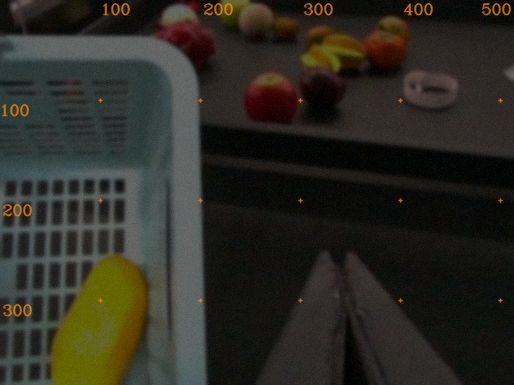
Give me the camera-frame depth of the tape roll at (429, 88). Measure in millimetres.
~1112 millimetres
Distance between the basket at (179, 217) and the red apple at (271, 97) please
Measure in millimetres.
~656 millimetres
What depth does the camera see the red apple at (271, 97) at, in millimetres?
~1002 millimetres
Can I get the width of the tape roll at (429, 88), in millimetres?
~100 millimetres
